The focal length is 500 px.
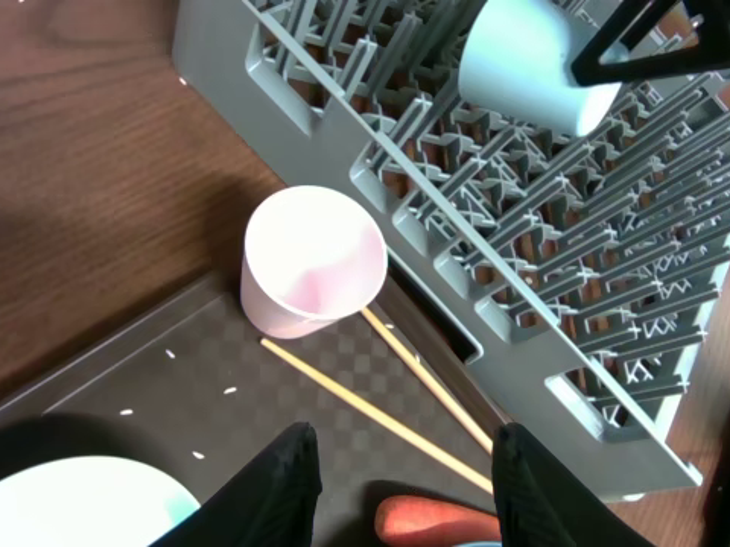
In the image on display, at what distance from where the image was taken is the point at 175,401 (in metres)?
0.291

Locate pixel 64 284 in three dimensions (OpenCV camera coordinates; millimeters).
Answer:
(-170, 7, 296)

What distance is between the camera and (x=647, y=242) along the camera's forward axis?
477 millimetres

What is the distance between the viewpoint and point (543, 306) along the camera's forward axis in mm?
290

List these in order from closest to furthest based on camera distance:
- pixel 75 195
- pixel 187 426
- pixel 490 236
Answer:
pixel 187 426, pixel 75 195, pixel 490 236

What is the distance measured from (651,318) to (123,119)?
1.533 feet

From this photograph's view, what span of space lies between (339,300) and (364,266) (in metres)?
0.025

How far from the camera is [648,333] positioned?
439 millimetres

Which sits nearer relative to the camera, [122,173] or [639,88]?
[122,173]

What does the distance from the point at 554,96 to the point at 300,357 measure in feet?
0.728

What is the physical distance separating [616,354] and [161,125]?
1.332 feet

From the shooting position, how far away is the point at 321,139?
1.042 ft

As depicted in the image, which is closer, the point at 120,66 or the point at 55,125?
the point at 55,125

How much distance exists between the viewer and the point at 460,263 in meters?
0.323

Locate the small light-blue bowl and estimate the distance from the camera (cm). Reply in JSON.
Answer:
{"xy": [58, 494], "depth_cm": 23.1}

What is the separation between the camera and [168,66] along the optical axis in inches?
14.66

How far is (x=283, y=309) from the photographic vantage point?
254 mm

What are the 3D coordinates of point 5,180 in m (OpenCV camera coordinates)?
(-0.208, -0.054, 0.305)
